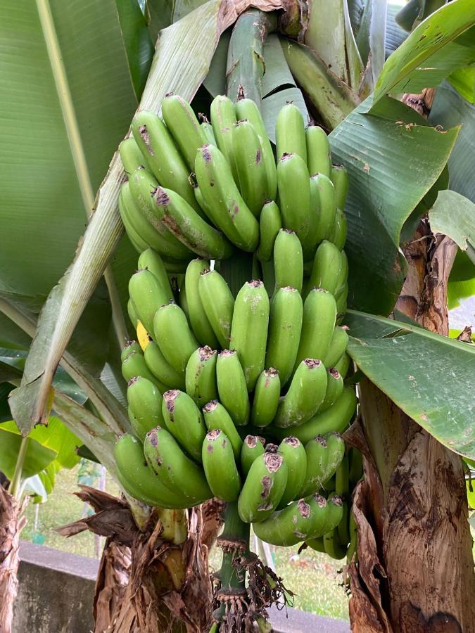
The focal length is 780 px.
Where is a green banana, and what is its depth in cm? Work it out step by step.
Location: (251, 330)
Edge pixels: (250, 390), (251, 282)
Apparent size = √((251 − 250)² + (390 − 282)²) = 108 px
Physical size ≈ 14.0 cm
Depth = focal length × physical size ÷ apparent size = 780 × 14.0 ÷ 108 = 101.1 cm
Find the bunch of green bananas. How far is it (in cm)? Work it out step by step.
Location: (241, 337)
Edge pixels: (217, 98), (262, 538)
Apparent size = √((262 − 217)² + (538 − 98)²) = 442 px
Physical size ≈ 59.9 cm
Depth = focal length × physical size ÷ apparent size = 780 × 59.9 ÷ 442 = 105.7 cm
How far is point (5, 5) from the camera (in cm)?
129.0
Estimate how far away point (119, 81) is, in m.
1.381
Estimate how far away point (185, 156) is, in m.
1.120
